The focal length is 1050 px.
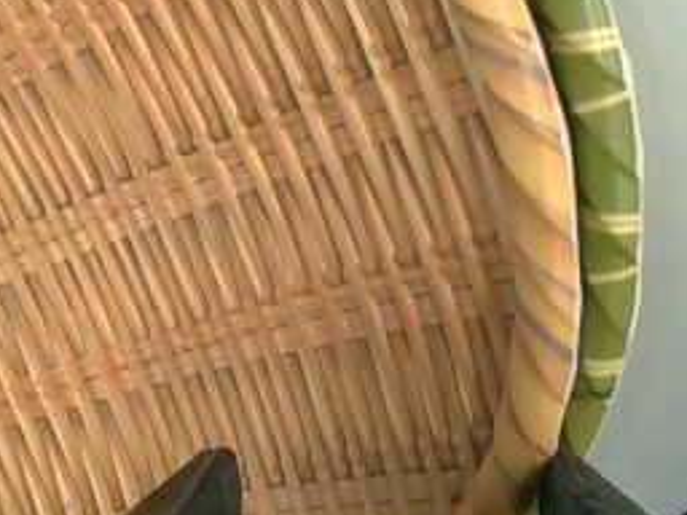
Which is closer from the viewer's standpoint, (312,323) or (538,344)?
(538,344)

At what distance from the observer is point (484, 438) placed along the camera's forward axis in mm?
150

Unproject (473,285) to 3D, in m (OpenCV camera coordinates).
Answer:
(0.018, 0.004, 0.143)

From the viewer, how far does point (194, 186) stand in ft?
0.56

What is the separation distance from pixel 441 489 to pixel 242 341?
0.141 ft

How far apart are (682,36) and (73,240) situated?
0.11 m

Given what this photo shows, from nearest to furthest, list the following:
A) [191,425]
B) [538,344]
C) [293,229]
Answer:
[538,344]
[293,229]
[191,425]

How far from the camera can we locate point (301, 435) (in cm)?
17.4

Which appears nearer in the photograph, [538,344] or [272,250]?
[538,344]

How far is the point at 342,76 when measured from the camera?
146 mm

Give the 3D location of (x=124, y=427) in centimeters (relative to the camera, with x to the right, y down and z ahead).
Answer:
(-4.1, 3.2, 19.7)

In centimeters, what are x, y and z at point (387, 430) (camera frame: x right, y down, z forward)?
(0.7, 2.7, 16.3)

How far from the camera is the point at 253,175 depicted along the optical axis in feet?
0.54

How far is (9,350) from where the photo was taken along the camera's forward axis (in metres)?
0.20

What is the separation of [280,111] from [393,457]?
56 mm

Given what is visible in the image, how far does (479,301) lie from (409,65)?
0.108 ft

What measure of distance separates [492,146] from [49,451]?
11.8 centimetres

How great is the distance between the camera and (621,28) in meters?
0.13

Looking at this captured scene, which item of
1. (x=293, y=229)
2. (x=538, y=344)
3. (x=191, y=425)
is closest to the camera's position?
(x=538, y=344)

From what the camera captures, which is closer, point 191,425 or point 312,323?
point 312,323

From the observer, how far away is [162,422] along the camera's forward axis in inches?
7.57

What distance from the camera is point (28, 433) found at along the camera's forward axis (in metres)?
0.21
